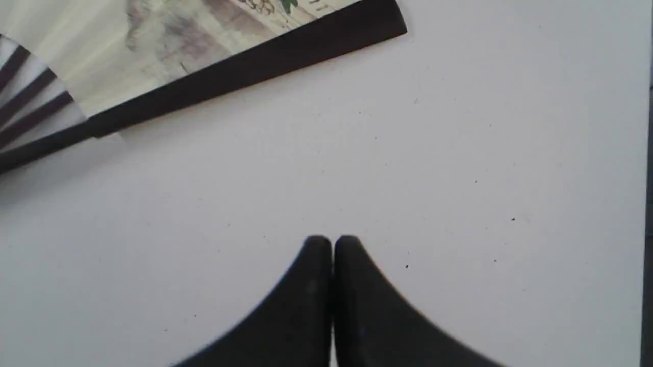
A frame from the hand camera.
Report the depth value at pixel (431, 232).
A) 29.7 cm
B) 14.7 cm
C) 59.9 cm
A
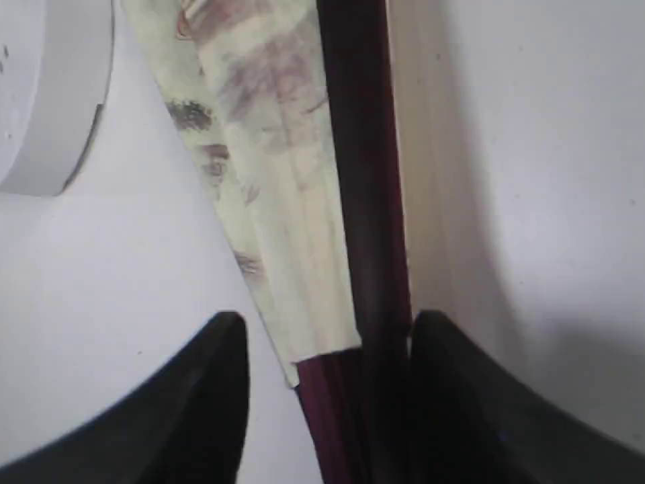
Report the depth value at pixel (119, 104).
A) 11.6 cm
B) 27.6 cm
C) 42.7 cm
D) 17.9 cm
B
